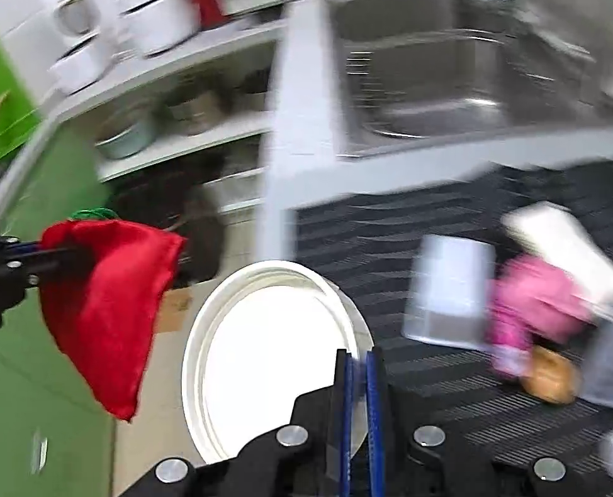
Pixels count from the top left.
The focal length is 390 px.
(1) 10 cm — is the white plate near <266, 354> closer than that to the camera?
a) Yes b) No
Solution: b) No
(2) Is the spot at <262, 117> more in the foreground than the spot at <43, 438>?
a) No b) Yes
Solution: a) No
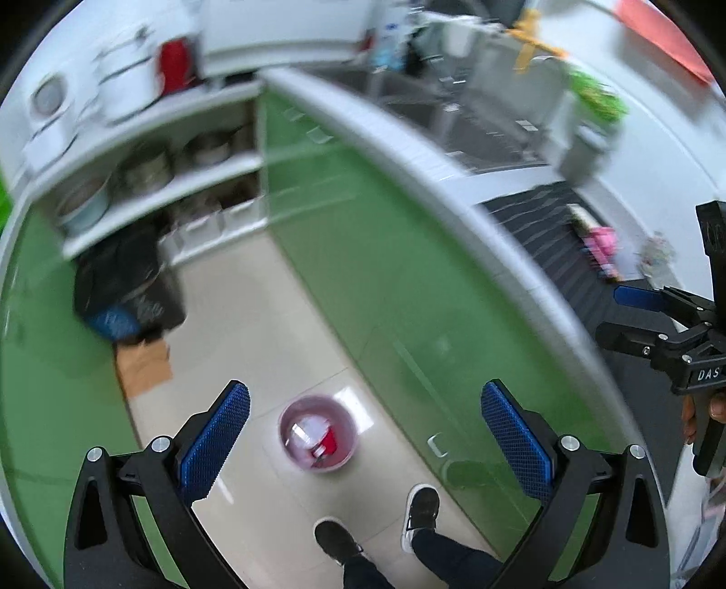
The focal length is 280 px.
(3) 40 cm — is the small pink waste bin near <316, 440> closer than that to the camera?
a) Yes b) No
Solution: b) No
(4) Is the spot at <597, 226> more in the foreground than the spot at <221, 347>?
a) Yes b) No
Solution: a) Yes
